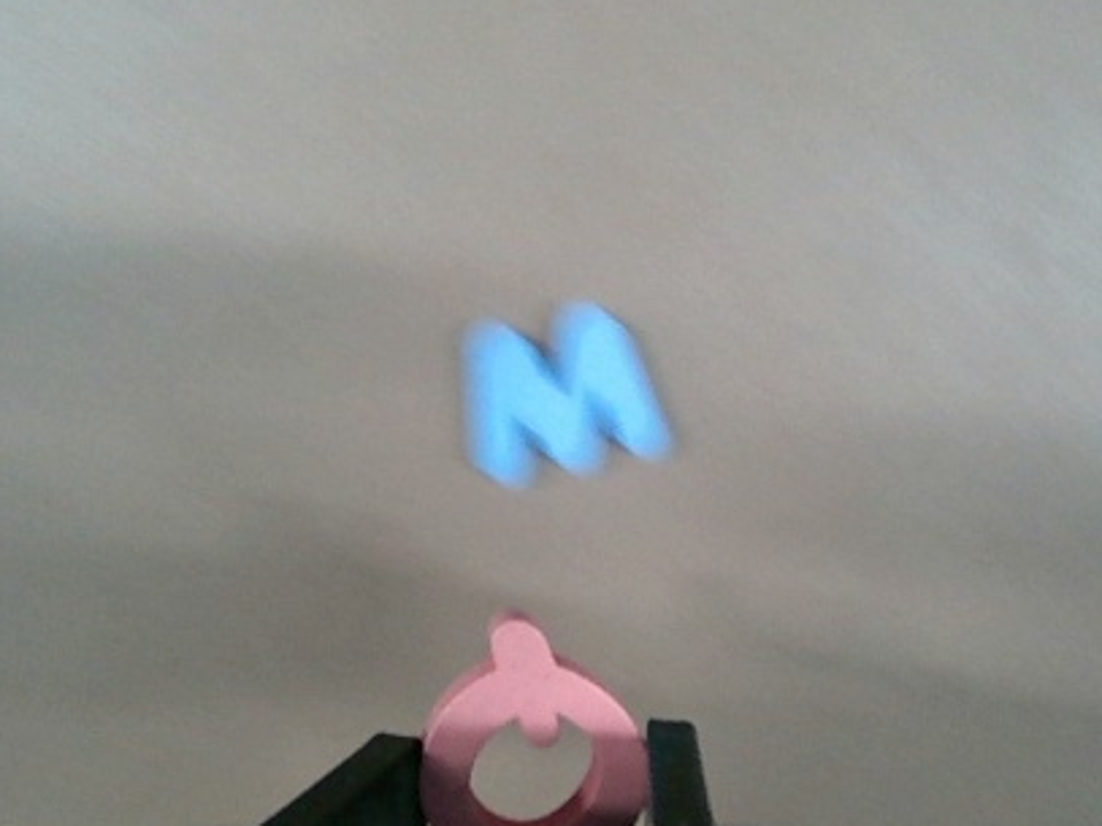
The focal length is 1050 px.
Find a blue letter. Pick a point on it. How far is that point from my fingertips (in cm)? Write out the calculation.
Where the fingertips would meet: at (524, 809), depth ≈ 16.4 cm
Blue letter: at (542, 402), depth ≈ 22.0 cm
Forward = object depth − fingertip depth = 22.0 − 16.4 = 5.6 cm
Right of the fingertips ≈ 0.0 cm
Down from the fingertips ≈ -6.4 cm
Total distance = √(forward² + right² + down²) = √(5.6² + 0.0² + (-6.4)²) = 8.5 cm
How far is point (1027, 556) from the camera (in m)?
0.23
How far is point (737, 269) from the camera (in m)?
0.22
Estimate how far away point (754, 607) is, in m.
0.23
